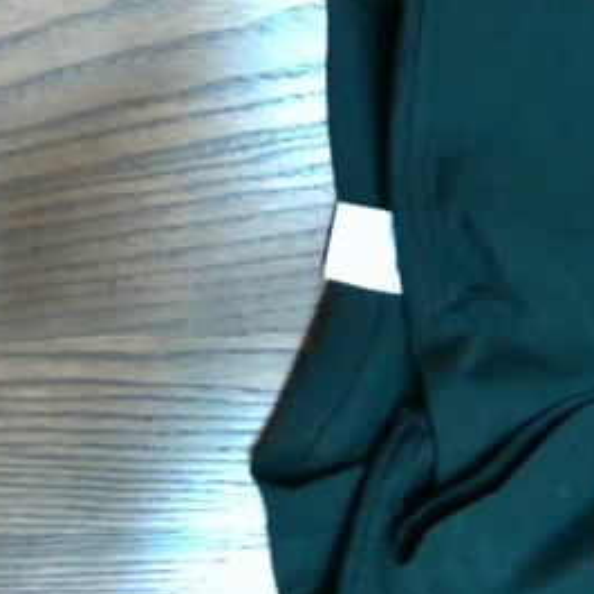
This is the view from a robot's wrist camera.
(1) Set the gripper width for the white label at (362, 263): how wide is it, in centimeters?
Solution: 2.2 centimeters
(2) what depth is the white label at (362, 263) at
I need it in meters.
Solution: 0.244 meters
